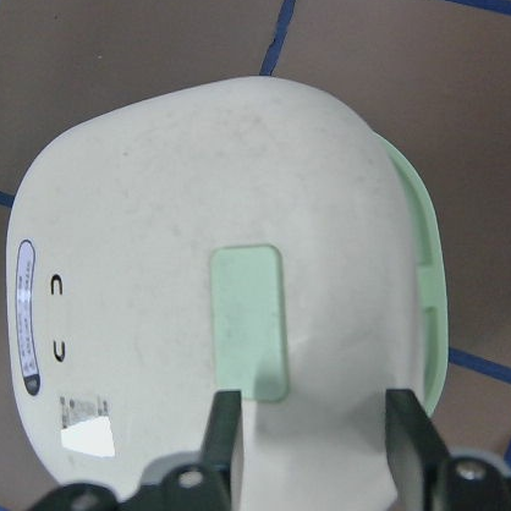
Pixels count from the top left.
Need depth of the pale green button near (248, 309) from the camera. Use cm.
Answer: 18 centimetres
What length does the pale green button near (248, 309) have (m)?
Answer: 0.05 metres
